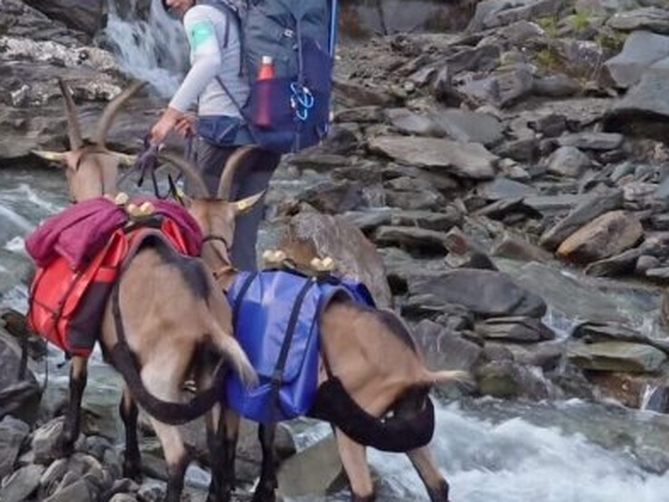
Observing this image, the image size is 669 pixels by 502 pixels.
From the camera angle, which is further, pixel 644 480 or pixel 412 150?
pixel 412 150

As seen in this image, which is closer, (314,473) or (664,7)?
(314,473)

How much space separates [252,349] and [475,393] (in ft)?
12.5

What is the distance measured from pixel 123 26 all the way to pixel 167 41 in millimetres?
671

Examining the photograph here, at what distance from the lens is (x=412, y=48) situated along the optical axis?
1922 cm

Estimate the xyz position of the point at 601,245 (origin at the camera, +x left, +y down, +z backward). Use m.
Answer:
(-2.26, -0.04, -13.10)

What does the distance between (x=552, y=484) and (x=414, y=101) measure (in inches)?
351

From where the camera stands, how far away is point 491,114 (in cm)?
1654

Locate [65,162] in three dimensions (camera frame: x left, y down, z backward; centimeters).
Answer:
(135, -44, -764)

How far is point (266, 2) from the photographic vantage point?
7.31 m

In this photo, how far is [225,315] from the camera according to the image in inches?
254

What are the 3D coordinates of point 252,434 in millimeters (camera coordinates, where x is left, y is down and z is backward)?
(418, 941, -7866)

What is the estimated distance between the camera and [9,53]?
1479cm

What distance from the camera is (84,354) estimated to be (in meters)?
6.89

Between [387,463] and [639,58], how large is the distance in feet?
33.7

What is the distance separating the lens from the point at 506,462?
29.6 ft

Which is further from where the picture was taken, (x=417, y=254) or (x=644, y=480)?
(x=417, y=254)

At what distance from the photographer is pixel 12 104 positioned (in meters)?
14.3

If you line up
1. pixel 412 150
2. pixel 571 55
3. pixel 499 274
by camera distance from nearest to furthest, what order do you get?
pixel 499 274, pixel 412 150, pixel 571 55

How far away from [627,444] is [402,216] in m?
4.08

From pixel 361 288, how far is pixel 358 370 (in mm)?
544

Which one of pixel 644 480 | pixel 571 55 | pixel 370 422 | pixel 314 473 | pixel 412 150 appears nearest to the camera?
pixel 370 422

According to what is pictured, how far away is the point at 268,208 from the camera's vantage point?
1344cm
